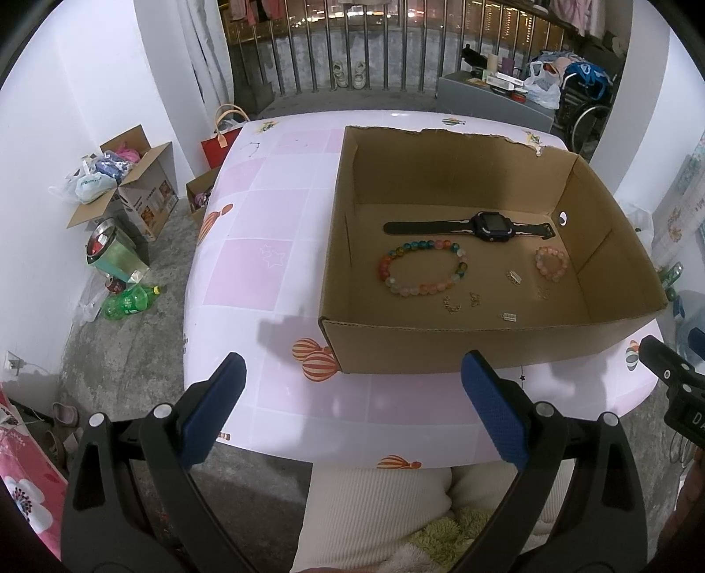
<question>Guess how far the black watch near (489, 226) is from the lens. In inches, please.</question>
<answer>Maybe 11.4 inches.</answer>
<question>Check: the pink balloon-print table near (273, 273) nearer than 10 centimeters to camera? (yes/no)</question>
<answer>no</answer>
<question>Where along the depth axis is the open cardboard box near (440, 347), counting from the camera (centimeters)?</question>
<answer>15.7 centimeters.</answer>
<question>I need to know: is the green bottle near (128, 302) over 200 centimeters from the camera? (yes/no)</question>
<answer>no</answer>
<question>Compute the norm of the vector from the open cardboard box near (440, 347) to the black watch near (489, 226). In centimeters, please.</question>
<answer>About 20.1 centimeters apart.</answer>
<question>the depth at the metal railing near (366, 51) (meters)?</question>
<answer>Close to 1.508 meters.</answer>
